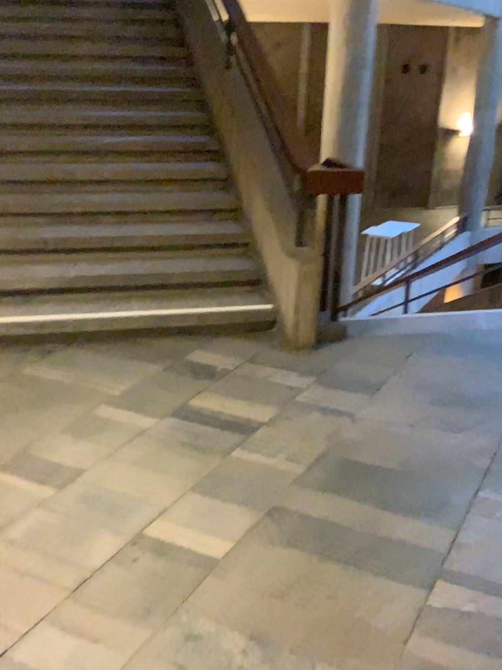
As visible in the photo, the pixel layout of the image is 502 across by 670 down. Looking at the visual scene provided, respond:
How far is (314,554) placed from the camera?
2430mm

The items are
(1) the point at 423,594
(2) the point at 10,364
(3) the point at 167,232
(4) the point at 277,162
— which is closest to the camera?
(1) the point at 423,594

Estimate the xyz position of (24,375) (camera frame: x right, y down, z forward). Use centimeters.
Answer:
(-108, 19, 370)

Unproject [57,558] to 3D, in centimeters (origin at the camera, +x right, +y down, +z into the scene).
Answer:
(-59, 68, 235)

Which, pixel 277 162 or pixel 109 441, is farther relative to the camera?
pixel 277 162

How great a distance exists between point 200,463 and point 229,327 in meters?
1.48

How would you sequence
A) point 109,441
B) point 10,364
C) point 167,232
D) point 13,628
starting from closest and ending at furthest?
point 13,628 < point 109,441 < point 10,364 < point 167,232

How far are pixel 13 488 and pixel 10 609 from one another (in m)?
0.67

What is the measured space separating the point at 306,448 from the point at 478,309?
214cm

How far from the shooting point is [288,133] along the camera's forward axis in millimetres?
4369

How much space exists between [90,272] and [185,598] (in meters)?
2.60

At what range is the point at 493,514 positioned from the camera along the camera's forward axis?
8.74 feet

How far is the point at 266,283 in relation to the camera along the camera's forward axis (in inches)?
175

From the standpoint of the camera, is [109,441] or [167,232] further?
[167,232]

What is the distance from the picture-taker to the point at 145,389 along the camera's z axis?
11.8 ft

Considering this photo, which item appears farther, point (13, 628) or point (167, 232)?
point (167, 232)

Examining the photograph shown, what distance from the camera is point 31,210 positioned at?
4762 mm

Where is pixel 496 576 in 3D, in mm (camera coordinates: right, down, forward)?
(738, 725, 2328)

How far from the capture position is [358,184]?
405 cm

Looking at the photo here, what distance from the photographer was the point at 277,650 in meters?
2.01

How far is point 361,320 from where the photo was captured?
4.58 metres

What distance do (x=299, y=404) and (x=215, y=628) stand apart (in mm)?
1540

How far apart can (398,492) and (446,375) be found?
120 cm
